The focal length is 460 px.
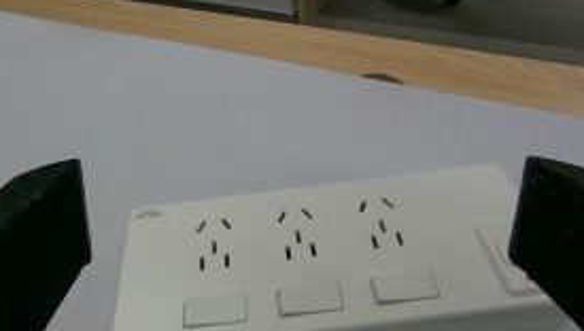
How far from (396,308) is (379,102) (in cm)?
17.9

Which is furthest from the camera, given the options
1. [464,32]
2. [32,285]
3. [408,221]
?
[464,32]

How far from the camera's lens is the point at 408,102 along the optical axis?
0.35 meters

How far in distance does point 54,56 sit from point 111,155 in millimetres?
174

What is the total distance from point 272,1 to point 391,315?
1462 millimetres

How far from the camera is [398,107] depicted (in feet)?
1.14

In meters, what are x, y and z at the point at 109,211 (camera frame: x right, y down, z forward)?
(-0.117, 0.029, 0.290)

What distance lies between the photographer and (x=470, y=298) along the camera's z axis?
0.701 feet

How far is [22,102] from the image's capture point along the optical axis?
1.238ft

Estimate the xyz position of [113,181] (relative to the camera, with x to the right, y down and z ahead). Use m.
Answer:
(-0.122, 0.011, 0.308)

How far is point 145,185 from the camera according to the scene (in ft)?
1.00

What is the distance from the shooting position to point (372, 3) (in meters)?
1.69

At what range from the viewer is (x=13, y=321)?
68mm

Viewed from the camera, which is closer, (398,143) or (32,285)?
(32,285)

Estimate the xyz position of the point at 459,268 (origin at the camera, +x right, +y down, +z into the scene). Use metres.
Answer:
(0.078, 0.048, 0.224)

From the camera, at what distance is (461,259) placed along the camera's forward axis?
0.23m

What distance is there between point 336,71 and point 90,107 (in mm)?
216

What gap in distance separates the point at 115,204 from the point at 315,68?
0.20 meters

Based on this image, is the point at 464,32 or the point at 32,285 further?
the point at 464,32

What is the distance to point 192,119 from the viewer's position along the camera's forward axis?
34.9cm

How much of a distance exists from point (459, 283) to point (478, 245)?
0.080 ft

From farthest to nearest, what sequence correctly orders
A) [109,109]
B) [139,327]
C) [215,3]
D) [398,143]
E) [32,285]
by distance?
[215,3]
[109,109]
[398,143]
[139,327]
[32,285]

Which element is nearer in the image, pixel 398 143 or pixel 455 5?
pixel 398 143
